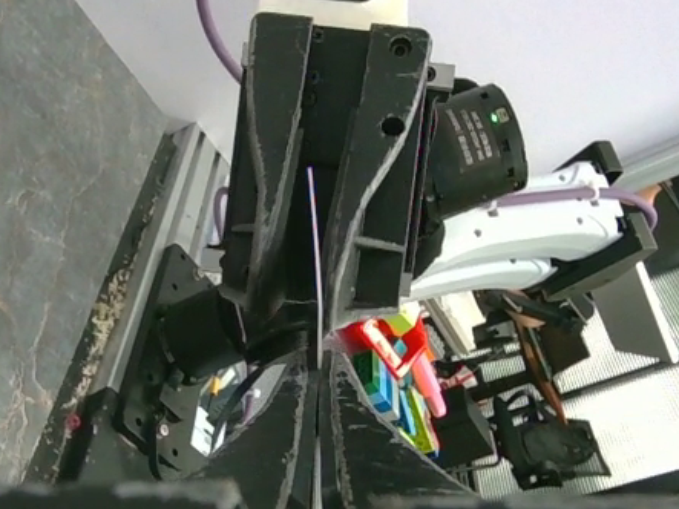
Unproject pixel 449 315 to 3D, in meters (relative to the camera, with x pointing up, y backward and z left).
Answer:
(-0.131, -1.432, -0.236)

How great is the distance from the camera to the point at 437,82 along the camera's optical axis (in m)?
0.250

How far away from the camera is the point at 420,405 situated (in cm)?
98.5

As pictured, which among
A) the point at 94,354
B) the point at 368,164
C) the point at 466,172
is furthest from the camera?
the point at 94,354

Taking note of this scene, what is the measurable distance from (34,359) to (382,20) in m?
0.288

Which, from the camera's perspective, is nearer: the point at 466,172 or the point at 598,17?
the point at 466,172

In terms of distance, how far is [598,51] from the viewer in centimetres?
69.8

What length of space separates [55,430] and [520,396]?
3699mm

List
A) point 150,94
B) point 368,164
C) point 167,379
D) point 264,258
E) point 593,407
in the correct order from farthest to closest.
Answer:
point 593,407 > point 150,94 > point 167,379 > point 368,164 > point 264,258

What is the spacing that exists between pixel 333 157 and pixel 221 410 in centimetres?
38.0

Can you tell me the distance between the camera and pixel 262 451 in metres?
0.087

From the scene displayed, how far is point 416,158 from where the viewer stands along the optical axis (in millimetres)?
236

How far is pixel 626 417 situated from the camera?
4272 mm

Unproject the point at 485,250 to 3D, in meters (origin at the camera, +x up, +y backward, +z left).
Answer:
(0.002, -0.450, -0.098)

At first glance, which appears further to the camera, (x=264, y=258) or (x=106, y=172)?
(x=106, y=172)

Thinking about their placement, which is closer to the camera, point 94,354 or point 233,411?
point 94,354

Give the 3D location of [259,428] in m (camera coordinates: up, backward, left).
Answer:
(-0.025, -0.096, 0.012)

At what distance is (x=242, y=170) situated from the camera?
0.803ft

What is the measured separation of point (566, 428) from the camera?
365.5cm

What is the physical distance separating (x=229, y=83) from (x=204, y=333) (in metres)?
0.322

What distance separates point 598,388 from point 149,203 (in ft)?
13.996

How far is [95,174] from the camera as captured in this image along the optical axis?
530 mm

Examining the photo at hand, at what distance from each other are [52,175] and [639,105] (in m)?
0.610
